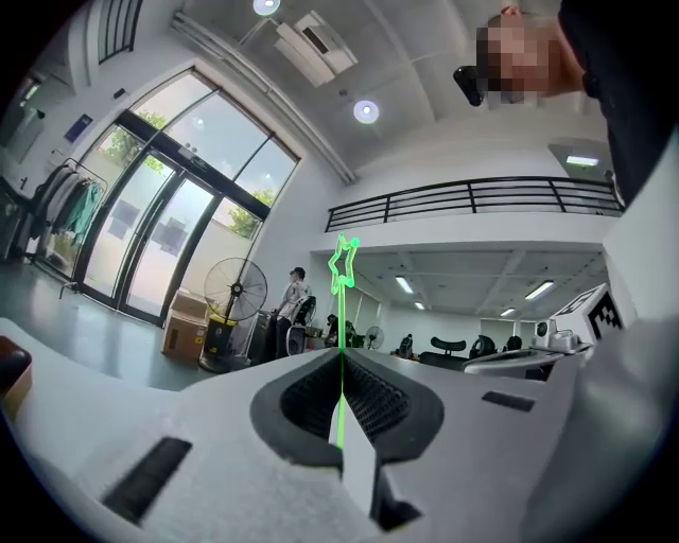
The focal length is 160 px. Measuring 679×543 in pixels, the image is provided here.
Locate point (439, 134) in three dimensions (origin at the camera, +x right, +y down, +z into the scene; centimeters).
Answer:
(257.7, -349.2, 296.6)

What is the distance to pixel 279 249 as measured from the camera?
123.03 inches

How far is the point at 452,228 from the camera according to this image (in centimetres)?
200.1

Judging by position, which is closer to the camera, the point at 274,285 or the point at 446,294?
the point at 274,285

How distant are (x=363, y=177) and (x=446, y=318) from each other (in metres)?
5.887

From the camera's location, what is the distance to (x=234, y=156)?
2.439 metres

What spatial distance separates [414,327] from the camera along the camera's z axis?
603.3 centimetres

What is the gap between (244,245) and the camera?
2.802 meters

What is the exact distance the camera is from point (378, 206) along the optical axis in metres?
3.333

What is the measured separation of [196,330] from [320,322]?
115.91 inches

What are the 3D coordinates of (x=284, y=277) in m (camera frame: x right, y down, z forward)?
(-1.139, 0.162, 3.236)

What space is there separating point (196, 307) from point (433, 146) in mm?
5727

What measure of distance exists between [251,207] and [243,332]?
7.735 ft

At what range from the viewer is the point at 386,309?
6.955 metres

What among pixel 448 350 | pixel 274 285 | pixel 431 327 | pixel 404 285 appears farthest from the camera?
pixel 431 327

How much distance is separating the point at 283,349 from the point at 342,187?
177.10 inches

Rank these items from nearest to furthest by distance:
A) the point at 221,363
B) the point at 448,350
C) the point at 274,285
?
1. the point at 448,350
2. the point at 221,363
3. the point at 274,285

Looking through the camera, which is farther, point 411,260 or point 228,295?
point 411,260

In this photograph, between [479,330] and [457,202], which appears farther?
[479,330]

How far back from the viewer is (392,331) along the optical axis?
252.76 inches

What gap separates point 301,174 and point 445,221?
3.240 meters

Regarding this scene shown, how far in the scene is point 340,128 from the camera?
3.776m

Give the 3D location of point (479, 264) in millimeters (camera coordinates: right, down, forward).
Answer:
(2737, -98, 2558)
